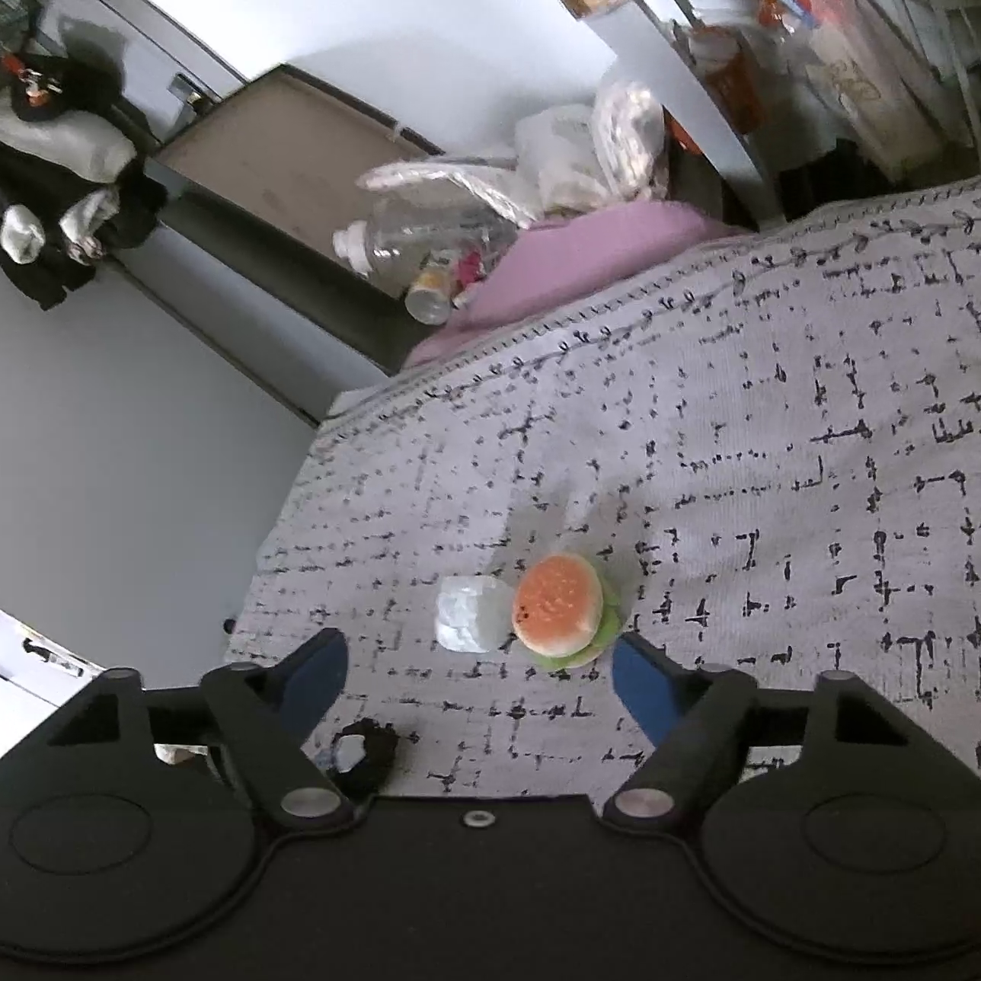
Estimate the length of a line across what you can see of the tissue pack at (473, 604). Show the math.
Real span ≈ 4.2 cm
Edge pixels: (470, 652), (476, 575)
Span in the image = √((476 - 470)² + (652 - 575)²) = 77 px
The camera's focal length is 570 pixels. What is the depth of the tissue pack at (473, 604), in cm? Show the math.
Distance = focal length · real span / span in the image = 570 · 4.2 / 77 = 31.1 cm
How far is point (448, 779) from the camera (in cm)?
28.4
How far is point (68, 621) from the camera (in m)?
1.087
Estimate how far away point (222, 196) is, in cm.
59.5
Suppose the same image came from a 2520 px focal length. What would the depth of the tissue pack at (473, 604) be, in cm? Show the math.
Distance = focal length · real span / span in the image = 2520 · 4.2 / 77 = 137.5 cm
